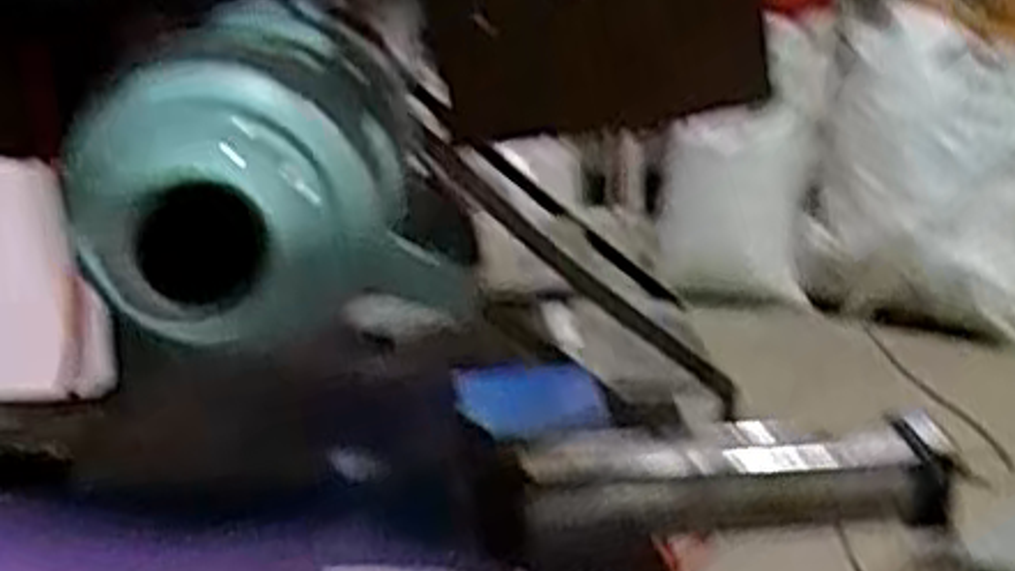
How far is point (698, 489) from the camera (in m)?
0.75
